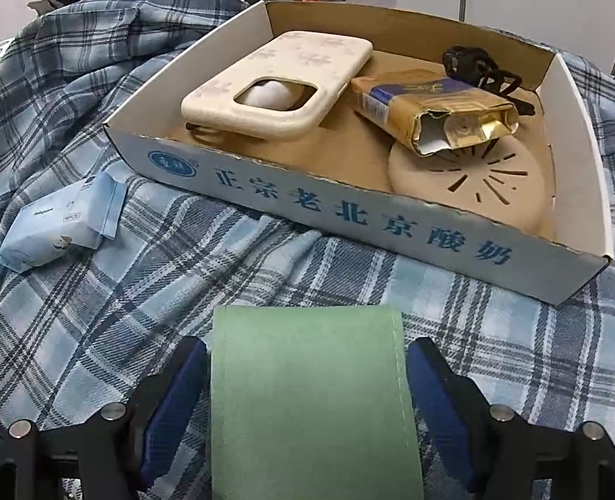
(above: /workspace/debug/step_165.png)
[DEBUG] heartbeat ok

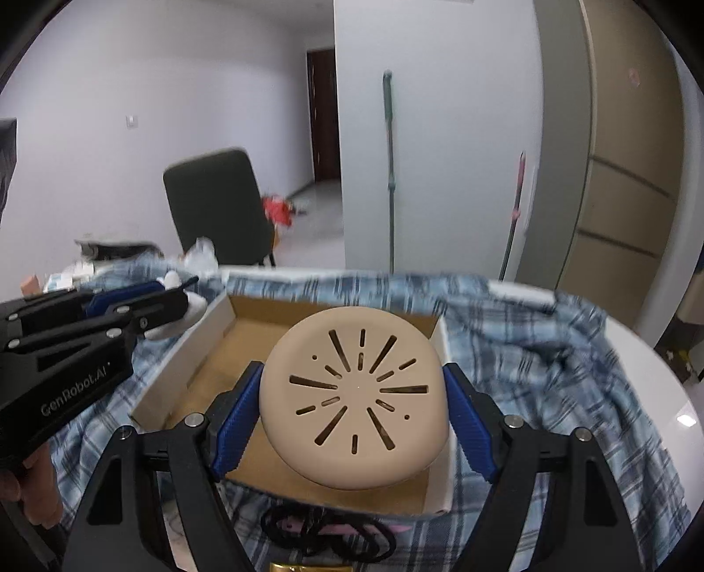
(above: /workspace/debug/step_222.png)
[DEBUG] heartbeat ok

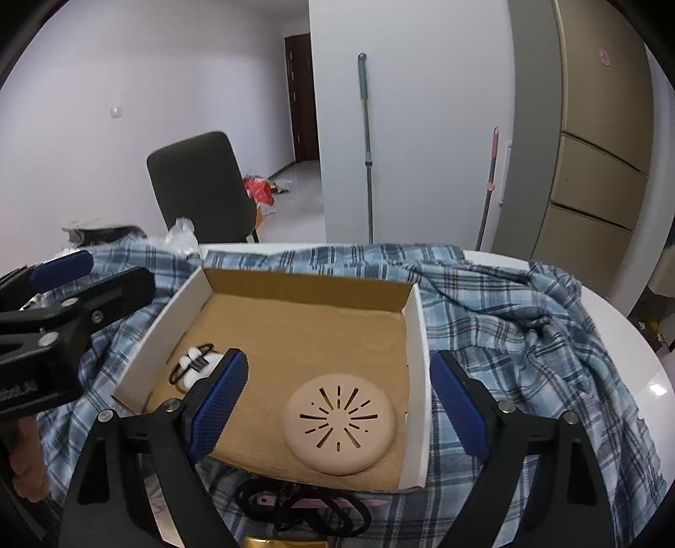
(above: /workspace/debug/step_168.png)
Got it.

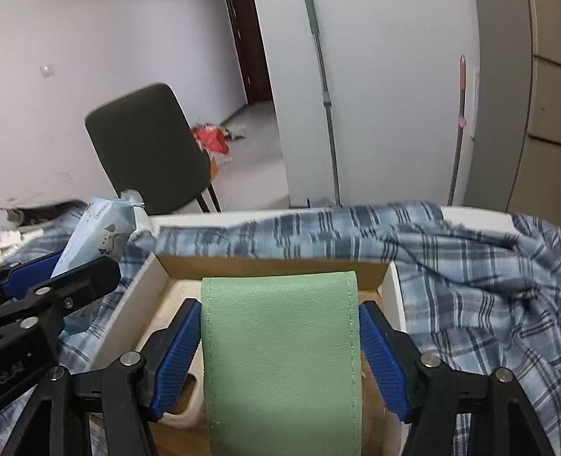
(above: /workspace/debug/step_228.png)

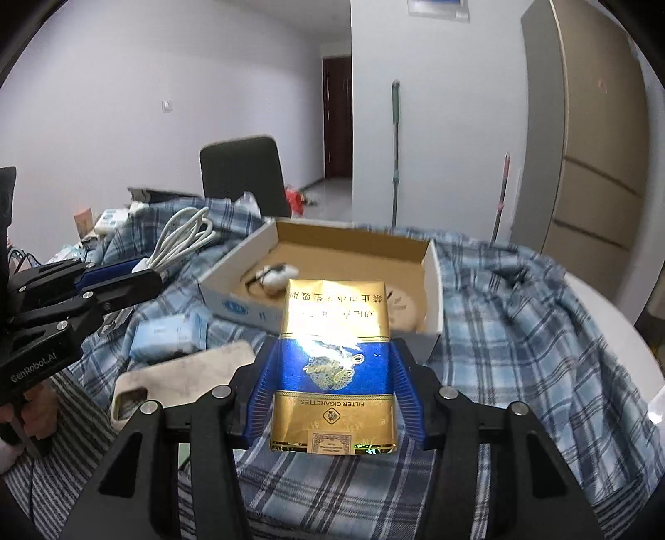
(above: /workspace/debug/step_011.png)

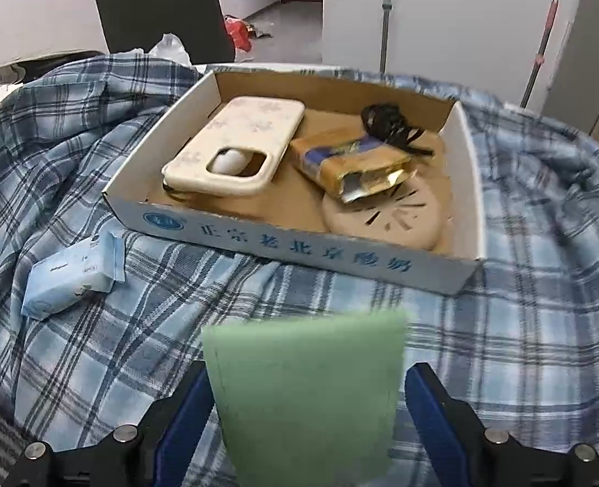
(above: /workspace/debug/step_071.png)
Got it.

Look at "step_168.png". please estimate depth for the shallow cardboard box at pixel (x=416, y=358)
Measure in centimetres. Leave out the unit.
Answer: 19.3
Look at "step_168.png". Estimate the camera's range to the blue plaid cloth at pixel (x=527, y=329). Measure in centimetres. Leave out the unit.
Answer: 22.0
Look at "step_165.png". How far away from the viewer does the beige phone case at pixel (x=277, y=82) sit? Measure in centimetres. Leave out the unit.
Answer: 17.4
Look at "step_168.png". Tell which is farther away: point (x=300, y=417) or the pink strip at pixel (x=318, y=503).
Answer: point (x=300, y=417)
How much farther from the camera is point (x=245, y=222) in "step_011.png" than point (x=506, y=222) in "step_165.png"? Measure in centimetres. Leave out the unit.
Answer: 27.2
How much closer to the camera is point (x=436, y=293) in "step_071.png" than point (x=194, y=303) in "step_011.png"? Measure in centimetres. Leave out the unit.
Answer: 8.3
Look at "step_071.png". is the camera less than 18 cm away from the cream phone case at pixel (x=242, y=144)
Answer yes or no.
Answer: No.
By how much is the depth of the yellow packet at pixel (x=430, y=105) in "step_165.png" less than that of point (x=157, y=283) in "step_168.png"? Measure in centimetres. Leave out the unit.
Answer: 13.4
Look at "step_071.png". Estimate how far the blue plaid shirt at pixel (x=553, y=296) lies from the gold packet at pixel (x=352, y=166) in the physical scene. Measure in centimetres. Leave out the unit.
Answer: 17.1
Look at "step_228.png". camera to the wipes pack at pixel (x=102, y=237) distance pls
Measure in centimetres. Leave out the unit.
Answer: 11.9
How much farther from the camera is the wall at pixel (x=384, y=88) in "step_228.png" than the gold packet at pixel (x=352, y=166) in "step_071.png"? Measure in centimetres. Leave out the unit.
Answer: 81.7
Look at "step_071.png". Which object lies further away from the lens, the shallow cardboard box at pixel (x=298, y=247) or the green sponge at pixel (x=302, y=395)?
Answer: shallow cardboard box
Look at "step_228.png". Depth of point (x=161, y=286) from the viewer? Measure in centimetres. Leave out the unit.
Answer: 27.8
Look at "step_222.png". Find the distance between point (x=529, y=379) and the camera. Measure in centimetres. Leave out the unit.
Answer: 22.0
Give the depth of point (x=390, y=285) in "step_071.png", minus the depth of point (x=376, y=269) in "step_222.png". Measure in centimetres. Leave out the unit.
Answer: -127.9
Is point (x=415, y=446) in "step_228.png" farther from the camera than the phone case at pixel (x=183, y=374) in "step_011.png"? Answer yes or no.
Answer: No.
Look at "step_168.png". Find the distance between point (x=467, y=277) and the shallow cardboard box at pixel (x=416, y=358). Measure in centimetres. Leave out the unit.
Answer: 13.6
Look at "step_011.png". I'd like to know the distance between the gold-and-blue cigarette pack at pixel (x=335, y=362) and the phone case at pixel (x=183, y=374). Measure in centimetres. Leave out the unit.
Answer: 15.3
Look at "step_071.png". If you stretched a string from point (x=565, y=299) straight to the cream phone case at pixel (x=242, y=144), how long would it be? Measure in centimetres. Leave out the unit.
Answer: 26.5
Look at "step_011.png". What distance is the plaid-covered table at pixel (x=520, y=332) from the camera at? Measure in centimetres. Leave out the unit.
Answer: 22.3
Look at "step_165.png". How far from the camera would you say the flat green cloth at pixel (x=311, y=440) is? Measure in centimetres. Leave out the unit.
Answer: 9.7
